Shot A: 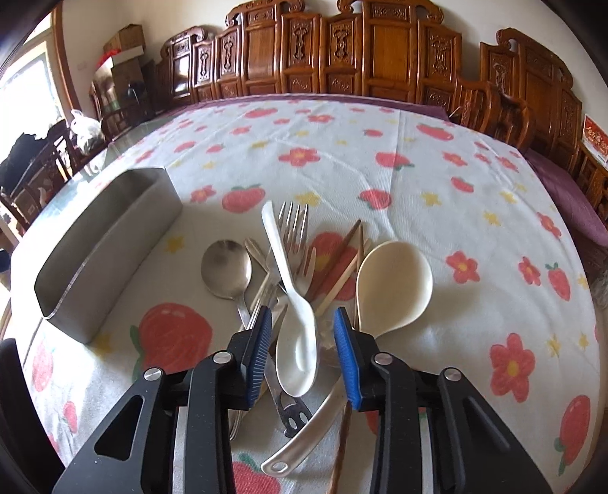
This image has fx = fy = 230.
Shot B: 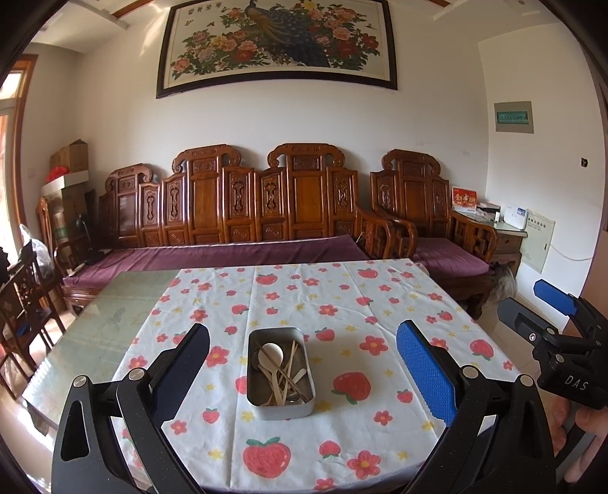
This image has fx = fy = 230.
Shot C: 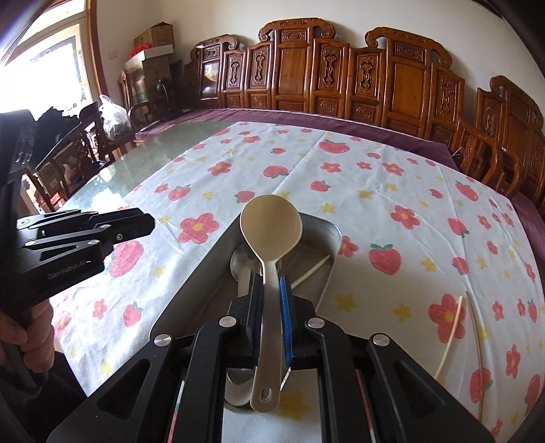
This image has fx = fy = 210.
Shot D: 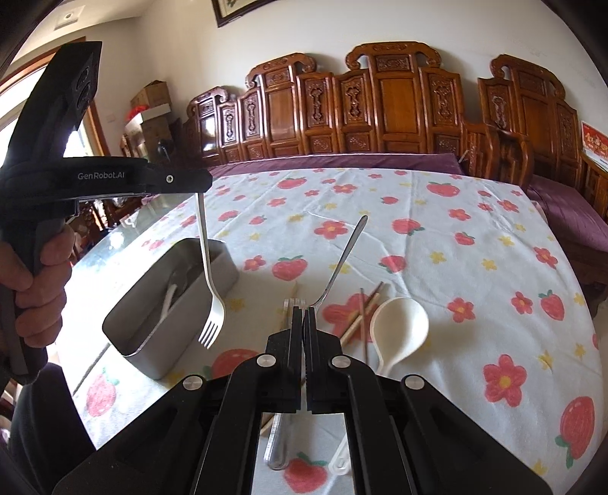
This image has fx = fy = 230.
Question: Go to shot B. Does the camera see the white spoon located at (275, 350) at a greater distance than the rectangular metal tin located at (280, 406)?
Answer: yes

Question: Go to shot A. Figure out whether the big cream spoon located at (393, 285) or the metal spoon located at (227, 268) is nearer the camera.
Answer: the big cream spoon

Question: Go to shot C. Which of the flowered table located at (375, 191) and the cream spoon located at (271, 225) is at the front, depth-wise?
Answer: the cream spoon

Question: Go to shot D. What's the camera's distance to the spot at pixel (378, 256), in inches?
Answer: 12.2 inches

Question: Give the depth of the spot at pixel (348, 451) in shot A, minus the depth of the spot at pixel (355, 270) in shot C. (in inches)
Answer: -5.8 inches

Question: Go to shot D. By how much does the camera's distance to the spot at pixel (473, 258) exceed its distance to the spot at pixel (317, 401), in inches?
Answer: 7.8 inches

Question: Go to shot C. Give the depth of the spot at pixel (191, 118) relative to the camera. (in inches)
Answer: 50.0 inches

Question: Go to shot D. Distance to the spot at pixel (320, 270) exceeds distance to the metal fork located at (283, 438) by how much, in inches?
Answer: 6.3 inches

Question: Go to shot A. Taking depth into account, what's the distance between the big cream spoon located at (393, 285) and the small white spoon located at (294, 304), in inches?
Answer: 2.7 inches

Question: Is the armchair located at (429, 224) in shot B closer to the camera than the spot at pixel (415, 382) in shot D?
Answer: no

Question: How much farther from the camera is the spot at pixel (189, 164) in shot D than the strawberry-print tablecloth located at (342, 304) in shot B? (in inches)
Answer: 44.5 inches

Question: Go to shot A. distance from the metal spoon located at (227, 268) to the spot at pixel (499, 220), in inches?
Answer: 11.7 inches

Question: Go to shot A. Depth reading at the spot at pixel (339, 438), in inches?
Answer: 4.1 inches

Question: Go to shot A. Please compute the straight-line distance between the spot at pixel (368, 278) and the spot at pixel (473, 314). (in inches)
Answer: 3.6 inches

